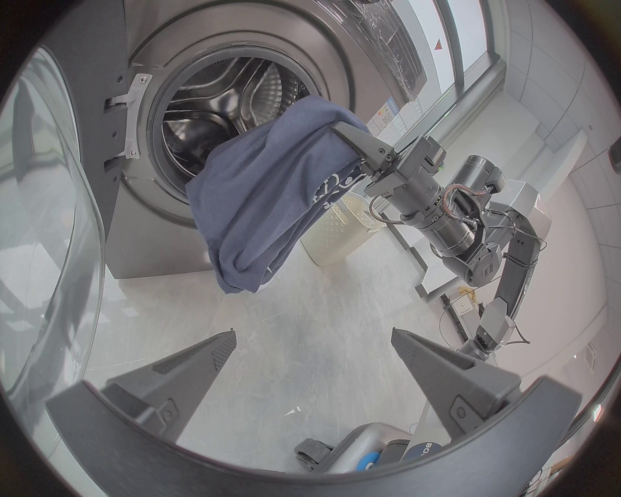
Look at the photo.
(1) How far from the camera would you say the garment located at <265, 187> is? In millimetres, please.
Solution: 181 millimetres
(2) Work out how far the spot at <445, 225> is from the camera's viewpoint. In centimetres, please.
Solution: 16.0 centimetres
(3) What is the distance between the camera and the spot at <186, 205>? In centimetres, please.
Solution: 29.7 centimetres
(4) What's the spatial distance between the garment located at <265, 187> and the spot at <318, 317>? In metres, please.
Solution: 0.651 metres
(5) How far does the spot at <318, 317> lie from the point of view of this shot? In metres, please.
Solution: 0.706 metres
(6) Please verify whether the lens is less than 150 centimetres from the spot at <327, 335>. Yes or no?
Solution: yes
